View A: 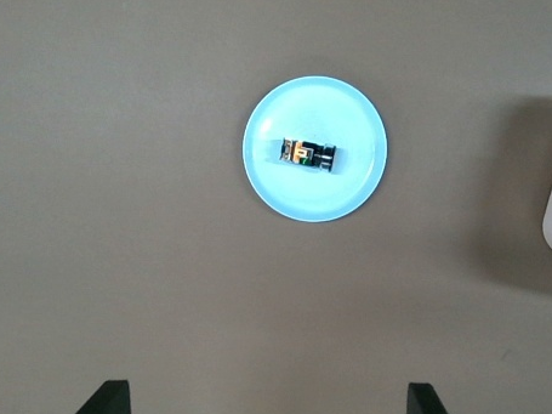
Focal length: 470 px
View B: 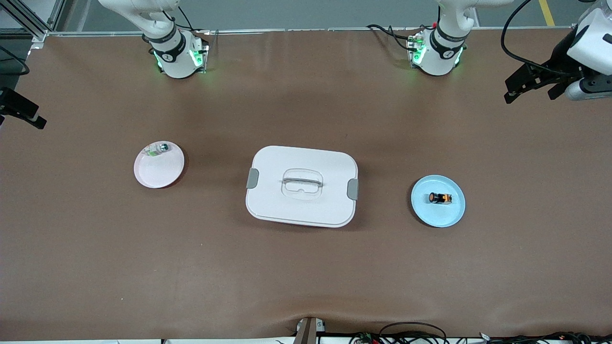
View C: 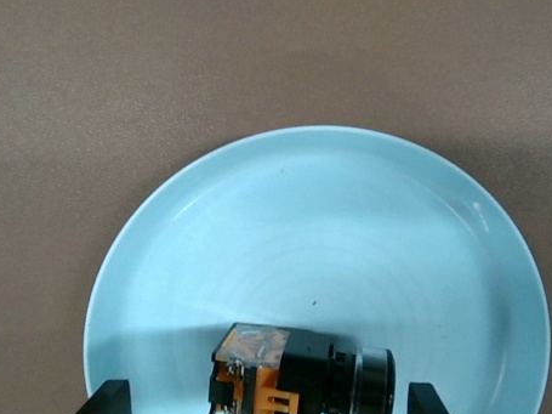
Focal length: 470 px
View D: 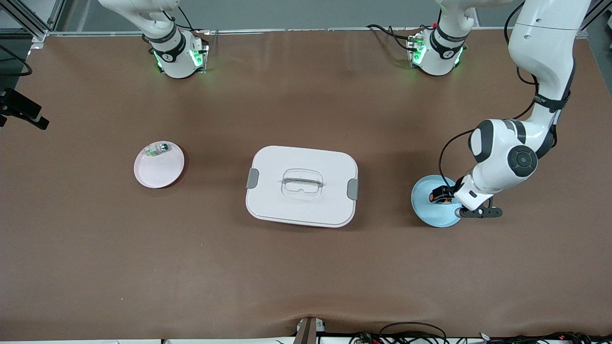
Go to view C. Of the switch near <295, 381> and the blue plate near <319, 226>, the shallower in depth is the switch.
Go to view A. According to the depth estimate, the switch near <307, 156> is 59.1cm from the camera.
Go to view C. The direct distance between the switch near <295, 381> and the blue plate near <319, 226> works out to 6.2cm.
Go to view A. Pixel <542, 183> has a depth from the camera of 61.4cm.
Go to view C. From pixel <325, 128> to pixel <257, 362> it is 8.9cm.
